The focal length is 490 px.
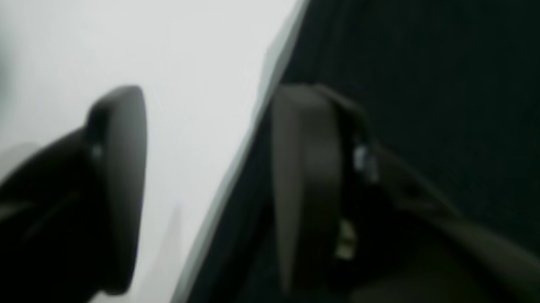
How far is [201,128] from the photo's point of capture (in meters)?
0.209

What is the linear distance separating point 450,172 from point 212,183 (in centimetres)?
10.6

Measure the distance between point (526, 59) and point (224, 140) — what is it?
0.478 feet

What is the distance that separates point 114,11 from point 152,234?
98 millimetres

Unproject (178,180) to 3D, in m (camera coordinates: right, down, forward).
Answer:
(-0.039, 0.012, 0.207)

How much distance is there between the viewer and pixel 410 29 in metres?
0.228

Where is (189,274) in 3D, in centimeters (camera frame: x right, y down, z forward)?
(-3.4, 5.2, 20.6)

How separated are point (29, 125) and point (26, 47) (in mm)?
34

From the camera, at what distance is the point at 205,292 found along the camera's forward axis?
0.204 metres

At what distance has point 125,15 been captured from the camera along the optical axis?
205 mm

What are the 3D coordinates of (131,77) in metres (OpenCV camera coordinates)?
(-0.060, -0.032, 0.205)

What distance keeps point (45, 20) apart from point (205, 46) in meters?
0.070

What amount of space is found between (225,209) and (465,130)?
11.4 centimetres

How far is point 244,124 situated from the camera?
0.697 ft

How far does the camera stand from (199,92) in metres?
0.210

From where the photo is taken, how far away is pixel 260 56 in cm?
21.5

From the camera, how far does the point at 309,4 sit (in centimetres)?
22.0

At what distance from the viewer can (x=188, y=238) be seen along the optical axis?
20.7 cm
